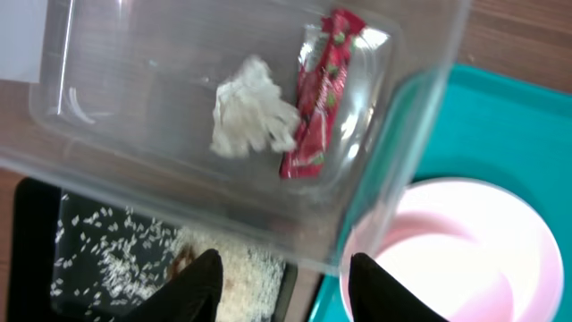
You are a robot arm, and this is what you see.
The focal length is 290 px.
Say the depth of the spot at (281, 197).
0.278 metres
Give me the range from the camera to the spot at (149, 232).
0.300 metres
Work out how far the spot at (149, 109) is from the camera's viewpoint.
0.277 metres
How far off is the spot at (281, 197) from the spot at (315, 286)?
0.101 metres
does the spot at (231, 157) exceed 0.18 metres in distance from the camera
Yes
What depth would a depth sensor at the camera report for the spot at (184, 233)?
0.295 metres
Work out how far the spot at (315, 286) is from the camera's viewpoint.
0.295 metres
